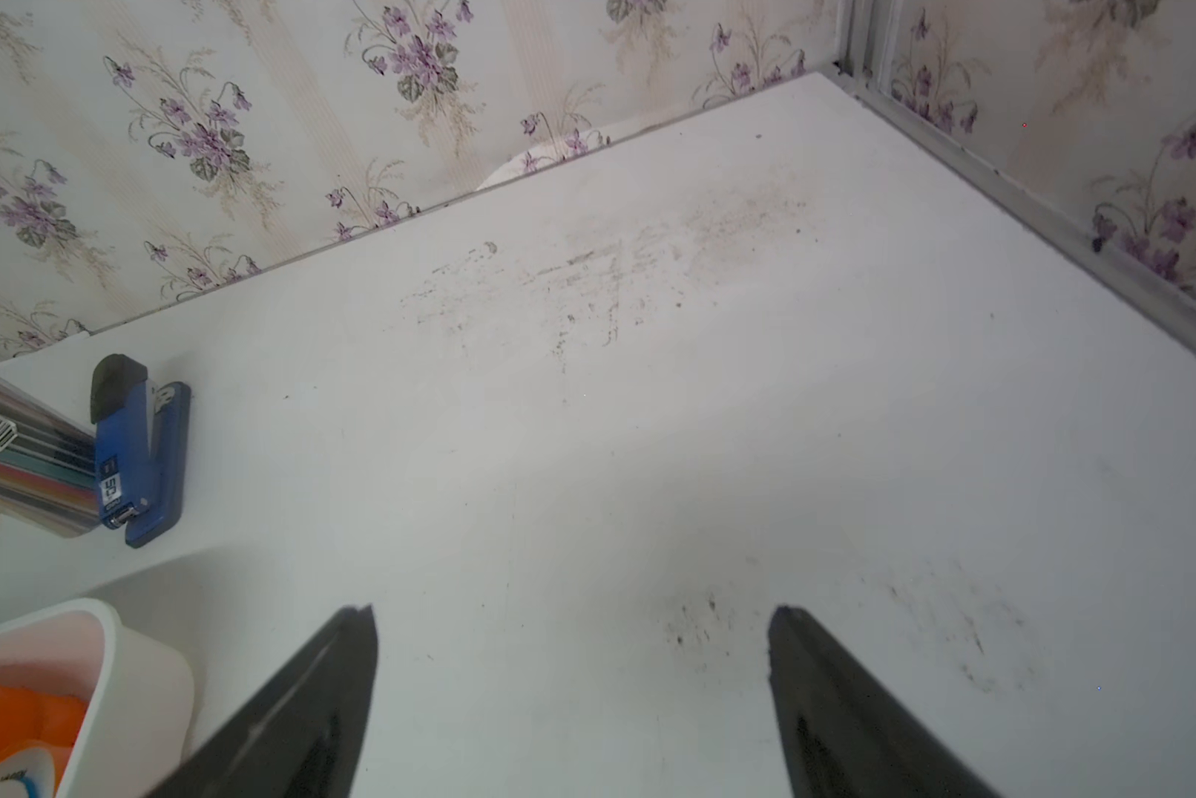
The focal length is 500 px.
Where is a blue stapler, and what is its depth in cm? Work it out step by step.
Location: (137, 416)
Opposite edges: (129, 545), (143, 365)
Apparent size = sqrt((143 - 129)^2 + (545 - 365)^2) = 181 px
Real size: about 14.1 cm
Distance = focal length * real size / apparent size = 500 * 14.1 / 181 = 39.0 cm
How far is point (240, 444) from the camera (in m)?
0.394
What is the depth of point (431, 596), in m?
0.276
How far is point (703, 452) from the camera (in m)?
0.286
